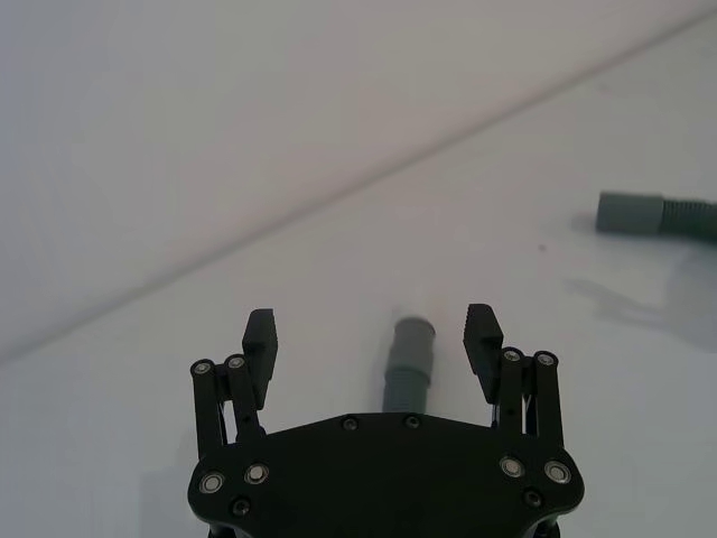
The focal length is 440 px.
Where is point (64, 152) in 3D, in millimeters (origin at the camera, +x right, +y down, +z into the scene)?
(-182, -73, 270)

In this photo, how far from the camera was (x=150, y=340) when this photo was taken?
303 mm

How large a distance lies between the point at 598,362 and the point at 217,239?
29.8 cm

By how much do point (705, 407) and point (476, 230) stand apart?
0.607 ft

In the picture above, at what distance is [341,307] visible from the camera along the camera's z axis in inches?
12.23

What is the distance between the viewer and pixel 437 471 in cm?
10.0

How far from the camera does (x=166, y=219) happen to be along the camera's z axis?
33.6 centimetres

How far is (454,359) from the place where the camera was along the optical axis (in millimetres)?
270

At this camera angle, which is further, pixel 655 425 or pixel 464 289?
pixel 464 289

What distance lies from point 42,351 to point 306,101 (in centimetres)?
26.7

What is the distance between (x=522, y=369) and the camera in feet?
0.466

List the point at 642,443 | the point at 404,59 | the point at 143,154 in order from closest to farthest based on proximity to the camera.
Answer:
the point at 642,443 < the point at 143,154 < the point at 404,59

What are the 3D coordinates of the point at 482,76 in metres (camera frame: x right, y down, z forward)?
(0.128, -0.199, 0.451)

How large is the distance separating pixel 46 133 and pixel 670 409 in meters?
0.391

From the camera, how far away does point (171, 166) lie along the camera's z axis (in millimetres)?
316

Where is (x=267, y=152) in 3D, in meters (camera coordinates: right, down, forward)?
(-0.073, -0.095, 0.356)

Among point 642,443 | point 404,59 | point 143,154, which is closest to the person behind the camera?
point 642,443

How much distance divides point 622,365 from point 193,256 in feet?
1.054

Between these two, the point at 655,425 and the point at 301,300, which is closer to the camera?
the point at 655,425

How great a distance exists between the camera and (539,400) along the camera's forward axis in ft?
0.428

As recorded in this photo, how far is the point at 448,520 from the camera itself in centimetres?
8.9

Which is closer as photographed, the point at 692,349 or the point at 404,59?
the point at 692,349

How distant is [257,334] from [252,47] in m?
0.231
